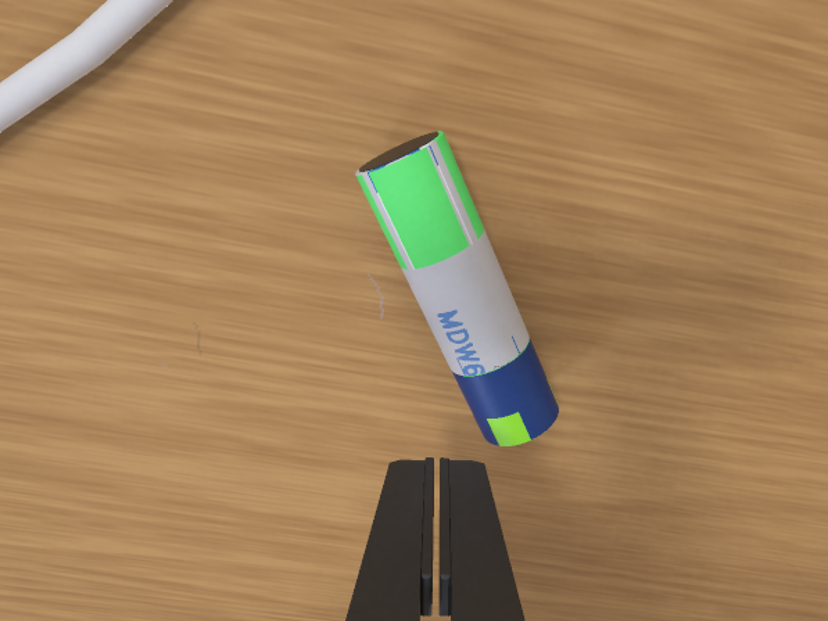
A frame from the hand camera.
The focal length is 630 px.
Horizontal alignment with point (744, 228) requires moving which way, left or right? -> right
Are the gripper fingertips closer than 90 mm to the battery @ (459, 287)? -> Yes
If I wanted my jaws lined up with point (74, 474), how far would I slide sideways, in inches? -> left: 4
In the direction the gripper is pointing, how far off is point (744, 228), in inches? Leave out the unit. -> 2
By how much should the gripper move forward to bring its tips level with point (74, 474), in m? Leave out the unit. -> 0.04
